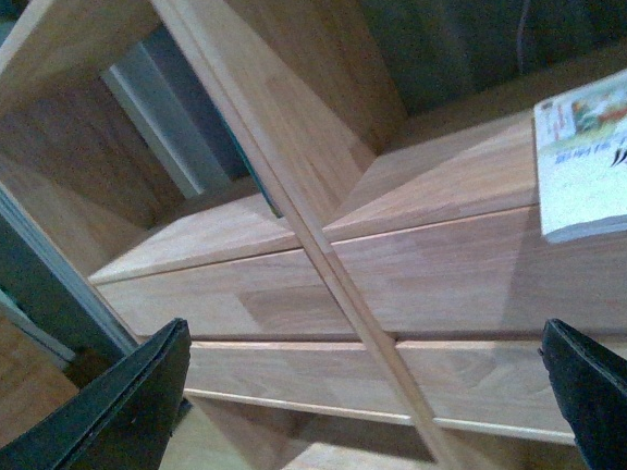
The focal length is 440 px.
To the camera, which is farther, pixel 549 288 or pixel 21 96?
pixel 21 96

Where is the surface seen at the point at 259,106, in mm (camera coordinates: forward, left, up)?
(413, 51, 122)

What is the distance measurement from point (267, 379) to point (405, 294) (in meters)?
0.376

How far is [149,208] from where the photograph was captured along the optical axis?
95.5 centimetres

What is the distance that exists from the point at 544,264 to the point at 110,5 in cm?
55.6

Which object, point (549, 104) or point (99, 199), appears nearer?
point (549, 104)

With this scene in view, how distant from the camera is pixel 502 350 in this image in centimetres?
42.8

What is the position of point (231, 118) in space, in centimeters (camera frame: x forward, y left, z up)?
(41.1, 7.7, 11.0)

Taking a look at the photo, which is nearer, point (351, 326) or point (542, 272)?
point (542, 272)

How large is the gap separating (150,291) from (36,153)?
34.3 centimetres

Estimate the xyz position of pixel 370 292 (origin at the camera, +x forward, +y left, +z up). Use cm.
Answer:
(46.8, -6.2, -6.2)

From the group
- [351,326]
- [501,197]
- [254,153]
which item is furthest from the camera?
[351,326]

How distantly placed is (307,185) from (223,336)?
0.383 meters

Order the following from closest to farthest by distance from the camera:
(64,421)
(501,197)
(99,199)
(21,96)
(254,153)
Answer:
(64,421) < (501,197) < (254,153) < (21,96) < (99,199)

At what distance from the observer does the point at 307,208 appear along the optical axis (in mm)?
444

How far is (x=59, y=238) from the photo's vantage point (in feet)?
2.676

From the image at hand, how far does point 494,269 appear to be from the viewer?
14.56 inches

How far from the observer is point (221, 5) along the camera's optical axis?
1.305ft

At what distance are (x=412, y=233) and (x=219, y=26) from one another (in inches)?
10.03

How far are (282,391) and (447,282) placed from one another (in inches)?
16.79

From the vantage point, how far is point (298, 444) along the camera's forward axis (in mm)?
1128

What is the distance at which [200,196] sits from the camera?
3.114 feet

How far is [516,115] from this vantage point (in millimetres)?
437
